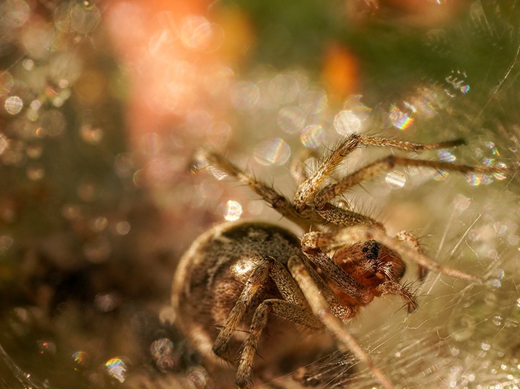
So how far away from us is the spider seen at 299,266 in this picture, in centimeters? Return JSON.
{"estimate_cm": 4.6}
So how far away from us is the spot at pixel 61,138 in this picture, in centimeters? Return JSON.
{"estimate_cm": 6.2}
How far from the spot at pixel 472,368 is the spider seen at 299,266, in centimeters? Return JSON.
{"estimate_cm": 1.2}
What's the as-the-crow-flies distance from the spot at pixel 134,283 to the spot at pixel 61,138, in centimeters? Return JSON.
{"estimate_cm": 1.4}
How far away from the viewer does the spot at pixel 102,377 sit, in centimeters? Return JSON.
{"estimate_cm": 5.1}
